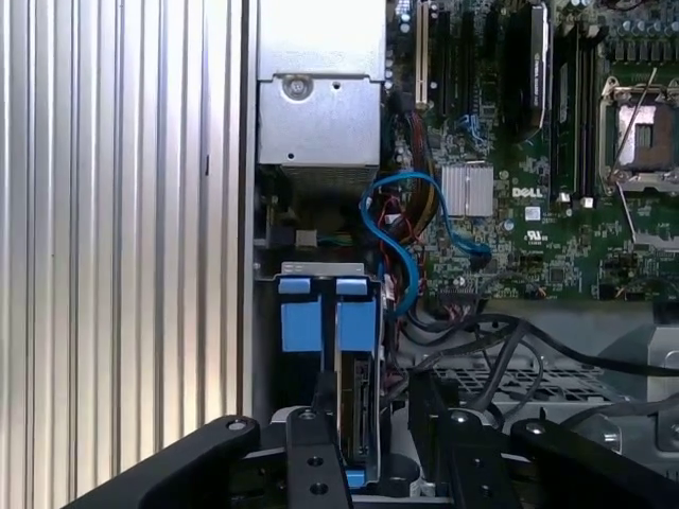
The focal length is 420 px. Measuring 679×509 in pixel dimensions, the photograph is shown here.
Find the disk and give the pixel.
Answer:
(357,407)

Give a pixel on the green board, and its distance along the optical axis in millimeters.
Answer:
(553, 159), 358 millimeters

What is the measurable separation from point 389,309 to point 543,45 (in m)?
0.215

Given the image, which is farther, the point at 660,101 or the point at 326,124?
the point at 660,101

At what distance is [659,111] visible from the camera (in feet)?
1.179

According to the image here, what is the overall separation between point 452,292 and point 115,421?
322mm

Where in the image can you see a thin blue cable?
(405, 259)

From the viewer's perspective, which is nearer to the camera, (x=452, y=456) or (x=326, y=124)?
(x=452, y=456)

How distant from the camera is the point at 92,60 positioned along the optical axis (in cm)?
37.2

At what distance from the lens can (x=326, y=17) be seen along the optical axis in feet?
0.699

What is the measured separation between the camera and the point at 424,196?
29.5 cm

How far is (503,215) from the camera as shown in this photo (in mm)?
357

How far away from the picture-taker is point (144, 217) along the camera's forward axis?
37.6cm

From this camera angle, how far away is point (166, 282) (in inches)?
14.82

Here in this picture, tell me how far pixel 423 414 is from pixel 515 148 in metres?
0.306

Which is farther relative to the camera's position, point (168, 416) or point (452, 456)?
point (168, 416)

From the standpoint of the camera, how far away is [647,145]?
361 millimetres

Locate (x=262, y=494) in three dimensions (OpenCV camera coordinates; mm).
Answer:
(-17, 53, 93)

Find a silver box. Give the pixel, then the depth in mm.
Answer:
(319,105), 213 mm

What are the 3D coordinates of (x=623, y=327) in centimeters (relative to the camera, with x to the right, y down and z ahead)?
(25.8, 6.1, 37.6)

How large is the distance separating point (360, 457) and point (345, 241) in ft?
0.464
